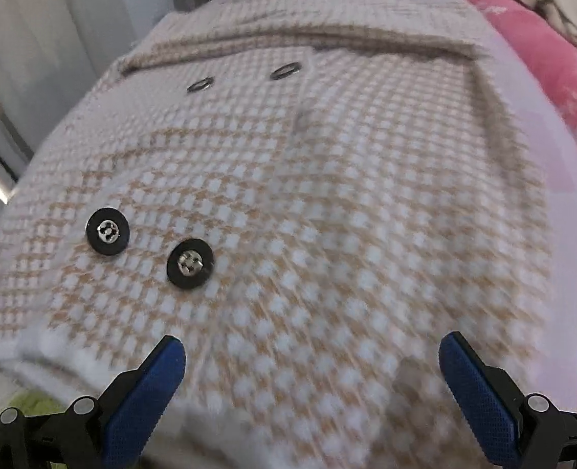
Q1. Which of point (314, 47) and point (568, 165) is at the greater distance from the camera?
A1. point (314, 47)

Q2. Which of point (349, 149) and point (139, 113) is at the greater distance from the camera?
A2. point (139, 113)

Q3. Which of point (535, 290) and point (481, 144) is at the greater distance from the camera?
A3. point (481, 144)

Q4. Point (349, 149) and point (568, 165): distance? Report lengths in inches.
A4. around 7.0 inches

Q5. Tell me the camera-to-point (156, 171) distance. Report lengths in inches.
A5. around 8.1 inches

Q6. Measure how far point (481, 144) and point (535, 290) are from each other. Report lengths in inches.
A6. around 4.7 inches

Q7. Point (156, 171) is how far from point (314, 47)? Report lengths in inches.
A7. around 7.8 inches

